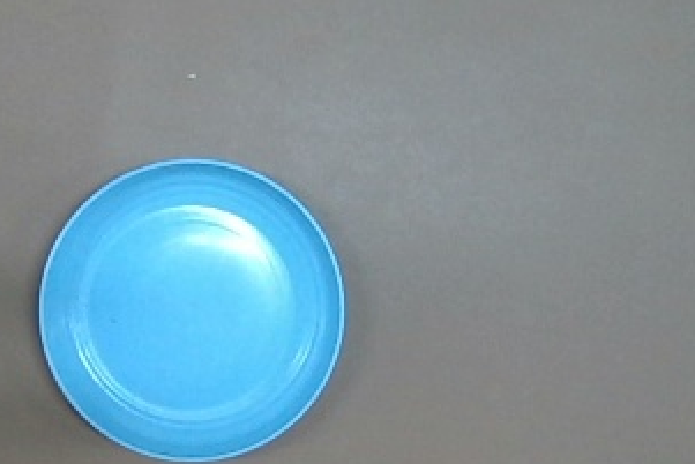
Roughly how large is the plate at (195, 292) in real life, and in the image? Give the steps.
Physical span ≈ 19.7 cm
Edge pixels: (40, 310), (342, 310)
Span in the image = 342 - 40 = 302 px
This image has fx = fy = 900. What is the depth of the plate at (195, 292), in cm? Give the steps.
Distance from the camera = focal length · physical span / span in the image = 900 · 19.7 / 302 = 58.7 cm
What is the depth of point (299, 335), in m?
0.597
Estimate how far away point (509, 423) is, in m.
0.622
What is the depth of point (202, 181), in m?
0.585
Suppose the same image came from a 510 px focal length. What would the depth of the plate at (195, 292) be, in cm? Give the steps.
Distance from the camera = focal length · physical span / span in the image = 510 · 19.7 / 302 = 33.3 cm
